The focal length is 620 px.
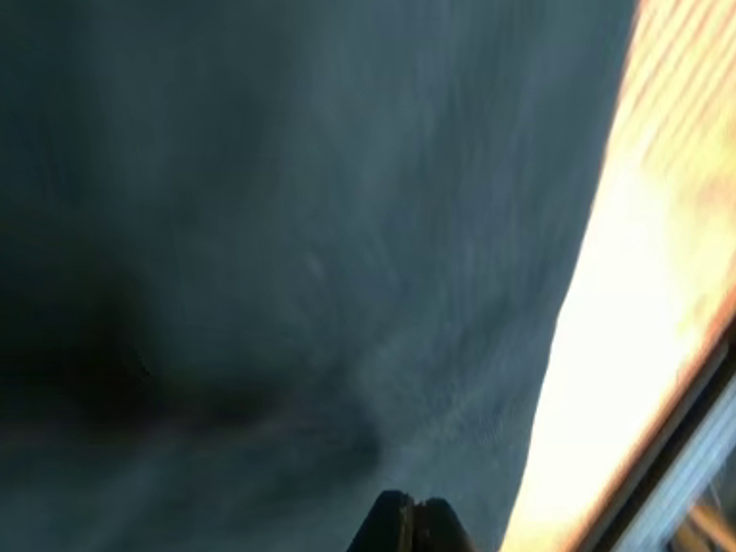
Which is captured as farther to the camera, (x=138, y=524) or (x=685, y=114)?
(x=685, y=114)

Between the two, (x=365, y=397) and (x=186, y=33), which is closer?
(x=186, y=33)

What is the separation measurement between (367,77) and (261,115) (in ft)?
0.089

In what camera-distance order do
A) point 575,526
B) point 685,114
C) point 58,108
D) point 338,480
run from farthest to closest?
1. point 575,526
2. point 685,114
3. point 338,480
4. point 58,108

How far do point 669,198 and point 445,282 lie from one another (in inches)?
4.24

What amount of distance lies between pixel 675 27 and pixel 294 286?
14.6cm

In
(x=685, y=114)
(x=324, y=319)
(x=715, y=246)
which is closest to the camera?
(x=324, y=319)

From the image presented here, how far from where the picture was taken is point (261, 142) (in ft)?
0.453

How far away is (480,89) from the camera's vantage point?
16.4cm

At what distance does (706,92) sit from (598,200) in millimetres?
58

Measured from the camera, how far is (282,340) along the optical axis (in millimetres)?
160

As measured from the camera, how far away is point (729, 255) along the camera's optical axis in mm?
279

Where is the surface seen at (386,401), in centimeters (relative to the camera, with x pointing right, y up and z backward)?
(0.6, -3.8, -18.8)

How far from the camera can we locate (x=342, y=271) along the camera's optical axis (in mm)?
163

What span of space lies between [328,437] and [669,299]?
0.566 ft

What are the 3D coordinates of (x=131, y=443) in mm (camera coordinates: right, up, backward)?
(-55, -39, -148)

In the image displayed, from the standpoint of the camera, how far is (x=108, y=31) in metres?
0.114

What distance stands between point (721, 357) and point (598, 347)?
0.110 meters

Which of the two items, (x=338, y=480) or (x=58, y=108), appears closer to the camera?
(x=58, y=108)

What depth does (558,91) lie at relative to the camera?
17.8cm

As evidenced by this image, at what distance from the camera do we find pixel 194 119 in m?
0.129

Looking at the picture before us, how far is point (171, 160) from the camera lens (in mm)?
129

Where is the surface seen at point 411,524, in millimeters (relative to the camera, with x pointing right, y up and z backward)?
(6, -34, -85)
